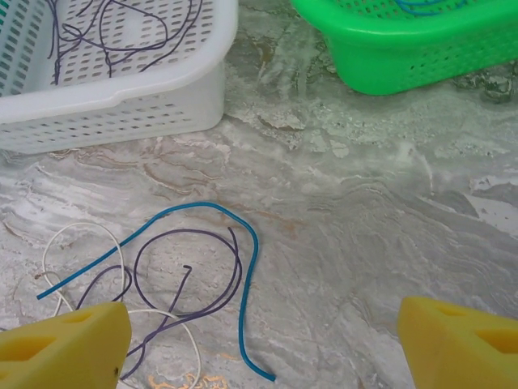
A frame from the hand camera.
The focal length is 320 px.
Swinging the camera left or right: which one points it more away from the green basket located at (380, 44)?
Answer:
left
Suppose the photo fades out column by column, beginning on the right. Is the white basket located at (175, 97) gone before the middle of the picture?
Answer:
no
The white basket located at (175, 97) should sit in the middle of the final image. Trimming is not allowed, only adding canvas: which side, right or left?
Answer:
left
